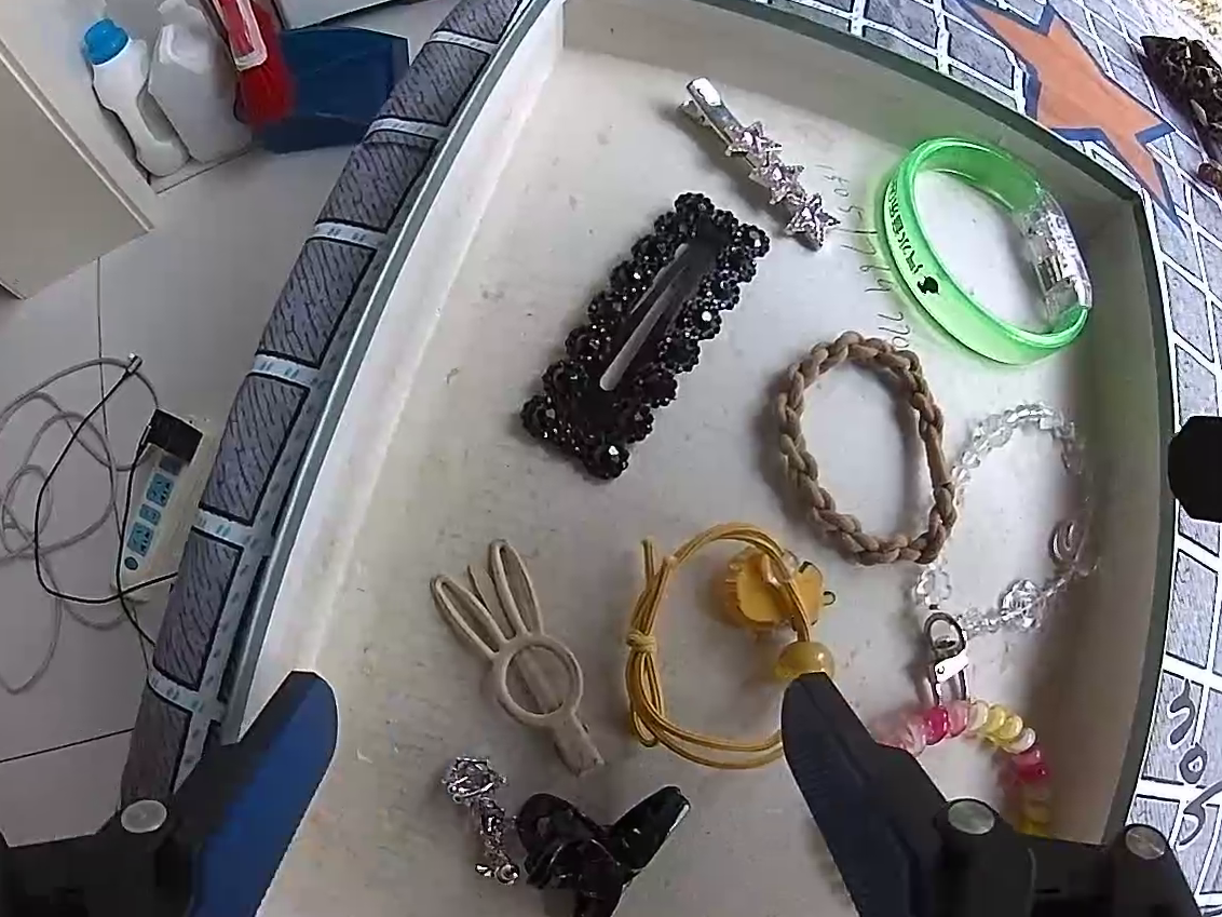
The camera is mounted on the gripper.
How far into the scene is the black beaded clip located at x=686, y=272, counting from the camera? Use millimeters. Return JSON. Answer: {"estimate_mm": 160}
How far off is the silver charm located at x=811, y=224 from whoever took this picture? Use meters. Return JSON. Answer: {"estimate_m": 0.166}
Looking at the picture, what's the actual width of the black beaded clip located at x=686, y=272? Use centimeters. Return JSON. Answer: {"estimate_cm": 2.9}
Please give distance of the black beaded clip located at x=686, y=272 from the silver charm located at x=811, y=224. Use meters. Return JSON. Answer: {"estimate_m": 0.044}
